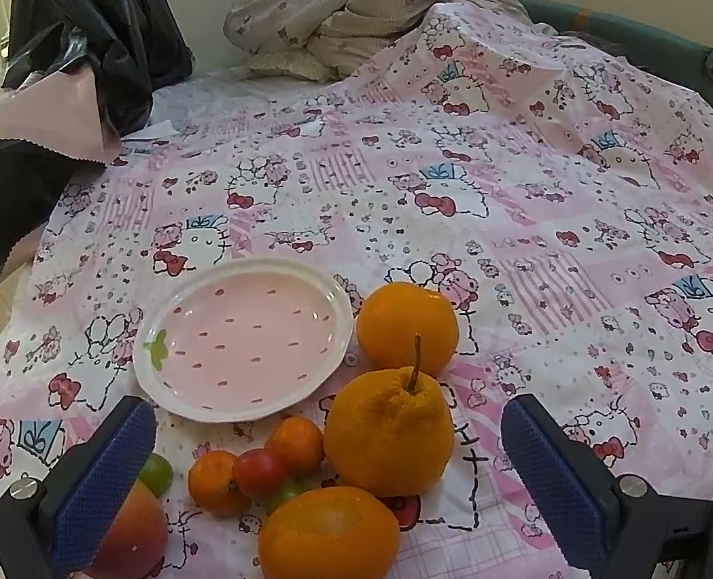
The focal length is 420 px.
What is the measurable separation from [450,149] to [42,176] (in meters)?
0.648

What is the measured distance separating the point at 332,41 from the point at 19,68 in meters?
0.872

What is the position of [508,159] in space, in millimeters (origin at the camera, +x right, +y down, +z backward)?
(237, -199, -596)

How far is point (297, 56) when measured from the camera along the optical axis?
1.084 meters

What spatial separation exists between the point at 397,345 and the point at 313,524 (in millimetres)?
150

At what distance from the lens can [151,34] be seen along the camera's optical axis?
44.87 inches

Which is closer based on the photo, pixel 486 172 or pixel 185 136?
pixel 486 172

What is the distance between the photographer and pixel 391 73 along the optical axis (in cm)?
84.8

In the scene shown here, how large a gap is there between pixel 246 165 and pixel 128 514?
1.843 feet

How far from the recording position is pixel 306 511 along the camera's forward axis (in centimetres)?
20.1

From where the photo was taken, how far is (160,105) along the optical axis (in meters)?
1.067

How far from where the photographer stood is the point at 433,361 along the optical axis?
311 mm

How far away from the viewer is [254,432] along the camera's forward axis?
1.005ft

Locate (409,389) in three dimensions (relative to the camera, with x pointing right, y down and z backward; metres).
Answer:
(0.030, 0.055, -0.228)

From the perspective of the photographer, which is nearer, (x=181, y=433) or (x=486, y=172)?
(x=181, y=433)

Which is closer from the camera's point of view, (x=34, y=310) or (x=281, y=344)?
(x=281, y=344)

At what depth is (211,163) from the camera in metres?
0.655

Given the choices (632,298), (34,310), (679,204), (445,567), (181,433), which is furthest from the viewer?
(679,204)

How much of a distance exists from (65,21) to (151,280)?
3.349 feet

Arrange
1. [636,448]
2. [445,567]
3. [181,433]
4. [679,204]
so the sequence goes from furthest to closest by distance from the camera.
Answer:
[679,204]
[181,433]
[636,448]
[445,567]

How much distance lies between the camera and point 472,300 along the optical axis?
39.4cm

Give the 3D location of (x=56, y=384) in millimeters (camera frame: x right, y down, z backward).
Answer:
(-282, 93, -316)

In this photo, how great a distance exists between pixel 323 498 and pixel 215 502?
82mm
